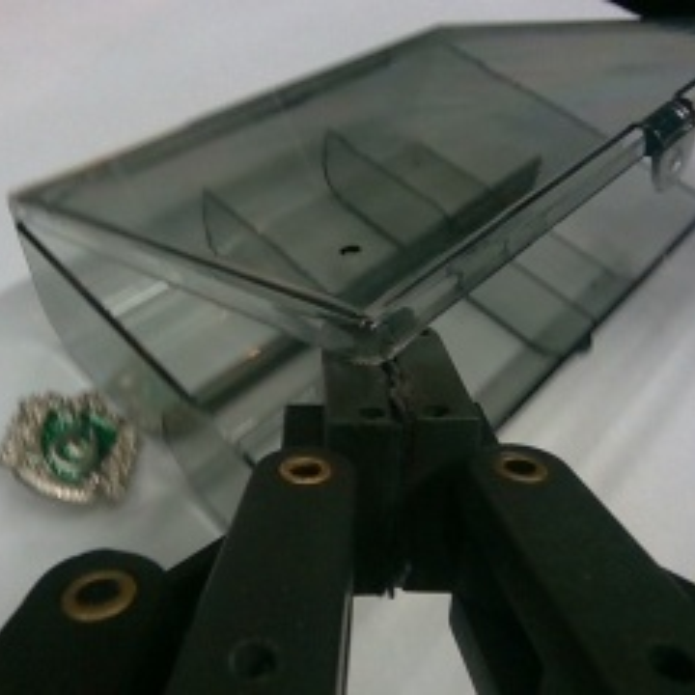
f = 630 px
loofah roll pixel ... No loofah roll in this image
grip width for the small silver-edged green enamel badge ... 0.033 m
